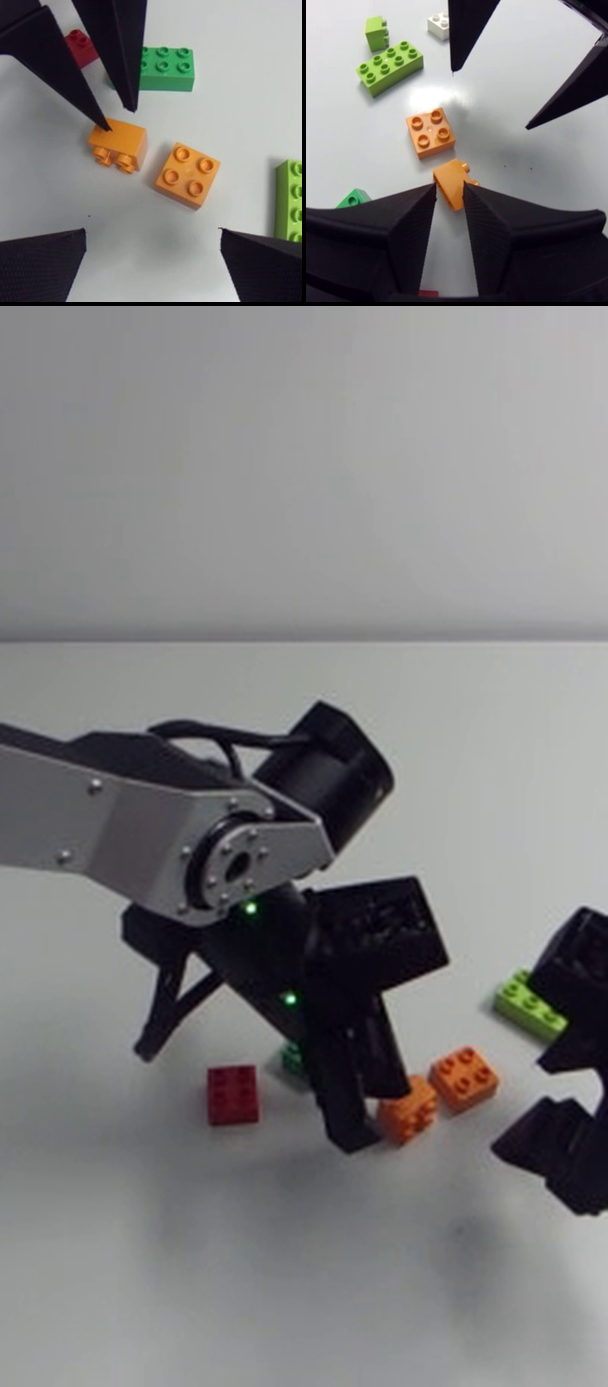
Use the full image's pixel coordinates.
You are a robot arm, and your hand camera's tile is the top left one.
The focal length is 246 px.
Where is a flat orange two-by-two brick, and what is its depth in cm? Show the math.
Pixel: (188, 175)
Edge pixels: (175, 199), (199, 151)
Apparent size = √((199 − 175)² + (199 − 151)²) = 54 px
True size ≈ 3.3 cm
Distance = focal length × true size / apparent size = 246 × 3.3 / 54 = 15.0 cm
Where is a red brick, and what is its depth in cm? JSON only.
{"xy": [80, 46], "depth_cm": 18.2}
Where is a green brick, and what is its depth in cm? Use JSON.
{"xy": [166, 69], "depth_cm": 17.0}
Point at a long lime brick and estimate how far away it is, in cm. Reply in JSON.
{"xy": [299, 200], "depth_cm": 14.4}
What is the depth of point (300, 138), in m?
0.178
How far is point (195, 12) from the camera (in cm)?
22.2
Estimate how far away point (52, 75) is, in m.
0.088
